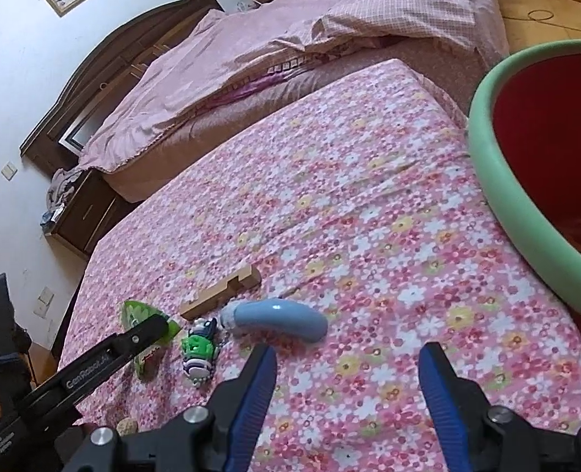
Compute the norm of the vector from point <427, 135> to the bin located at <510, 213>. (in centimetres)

11.3 cm

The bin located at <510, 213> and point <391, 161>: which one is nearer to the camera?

the bin located at <510, 213>

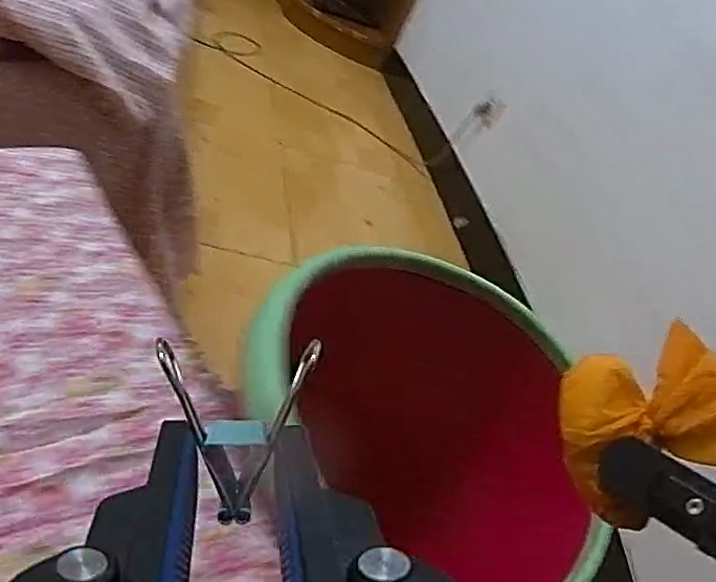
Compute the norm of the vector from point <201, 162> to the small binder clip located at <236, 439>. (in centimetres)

142.8 cm

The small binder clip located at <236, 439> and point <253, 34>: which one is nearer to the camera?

the small binder clip located at <236, 439>

